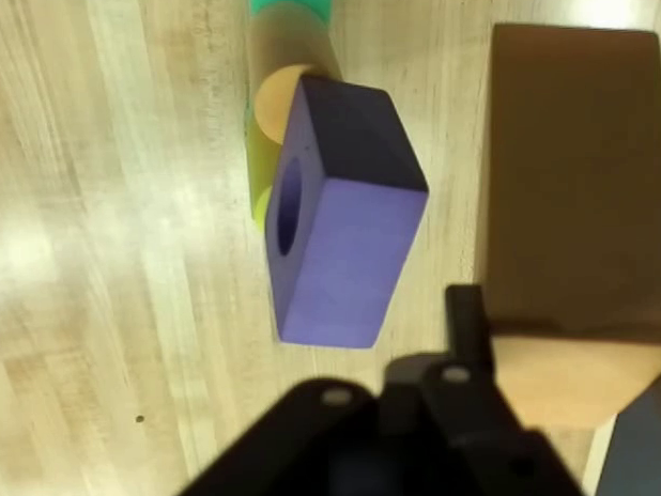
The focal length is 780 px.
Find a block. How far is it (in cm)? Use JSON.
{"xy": [348, 201], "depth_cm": 25.4}
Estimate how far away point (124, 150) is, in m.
0.47
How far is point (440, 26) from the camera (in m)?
0.47
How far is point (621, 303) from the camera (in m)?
0.15
